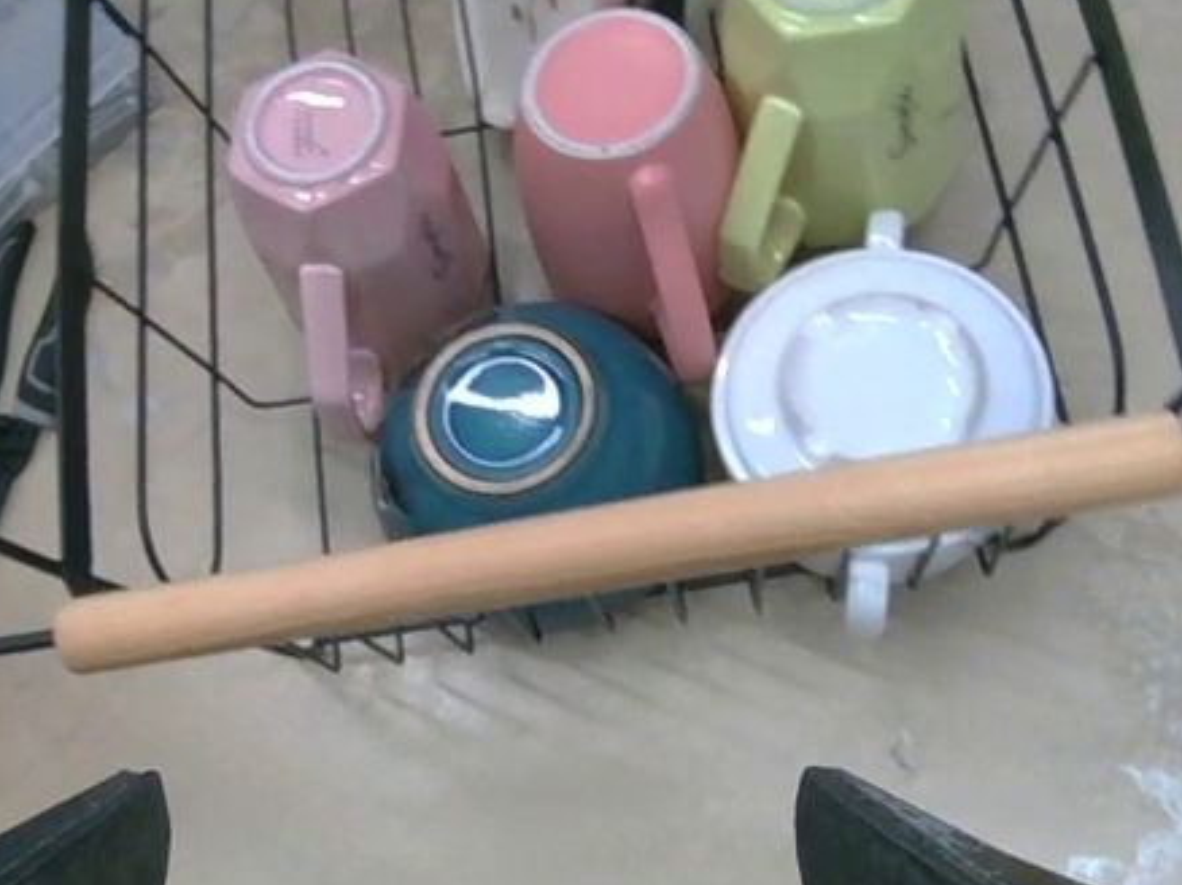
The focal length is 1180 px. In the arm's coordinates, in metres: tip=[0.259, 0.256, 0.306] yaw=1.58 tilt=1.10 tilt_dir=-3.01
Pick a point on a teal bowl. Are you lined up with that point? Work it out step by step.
Teal bowl: pixel (541, 422)
Spot straight below the gripper: (671, 879)
Error right in the image ≈ -0.026 m
Error up in the image ≈ 0.137 m
Image right, in the arm's axes = (cos(yaw), sin(yaw)) = (cos(1.58), sin(1.58)) = (-0.009, 1.000)
Image up, in the arm's axes = (-sin(yaw), cos(yaw)) = (-1.000, -0.009)
Move = error right × image right + error up × image up = -0.026 × (-0.009, 1.000) + 0.137 × (-1.000, -0.009) = (-0.137, -0.027) m
New position = tip + move = (0.259, 0.256) + (-0.137, -0.027) = (0.122, 0.229) m
Distance to move = √((-0.137)² + (-0.027)²) = 0.140 m
Lined up (within 0.02 m)? 0.140 ≥ 0.02, so no
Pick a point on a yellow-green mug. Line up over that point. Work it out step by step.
Yellow-green mug: pixel (840, 17)
Spot straight below the gripper: (671, 879)
Error right in the image ≈ 0.077 m
Error up in the image ≈ 0.238 m
Image right, in the arm's axes = (cos(yaw), sin(yaw)) = (cos(1.58), sin(1.58)) = (-0.009, 1.000)
Image up, in the arm's axes = (-sin(yaw), cos(yaw)) = (-1.000, -0.009)
Move = error right × image right + error up × image up = 0.077 × (-0.009, 1.000) + 0.238 × (-1.000, -0.009) = (-0.239, 0.075) m
New position = tip + move = (0.259, 0.256) + (-0.239, 0.075) = (0.020, 0.331) m
Distance to move = √((-0.239)² + 0.075²) = 0.250 m
Already lined up (within 0.02 m)? 0.250 ≥ 0.02, so no
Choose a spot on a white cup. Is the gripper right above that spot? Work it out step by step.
White cup: pixel (881, 354)
Spot straight below the gripper: (671, 879)
Error right in the image ≈ 0.083 m
Error up in the image ≈ 0.155 m
Image right, in the arm's axes = (cos(yaw), sin(yaw)) = (cos(1.58), sin(1.58)) = (-0.009, 1.000)
Image up, in the arm's axes = (-sin(yaw), cos(yaw)) = (-1.000, -0.009)
Move = error right × image right + error up × image up = 0.083 × (-0.009, 1.000) + 0.155 × (-1.000, -0.009) = (-0.156, 0.082) m
New position = tip + move = (0.259, 0.256) + (-0.156, 0.082) = (0.103, 0.338) m
Distance to move = √((-0.156)² + 0.082²) = 0.176 m
Lined up (within 0.02 m)? 0.176 ≥ 0.02, so no
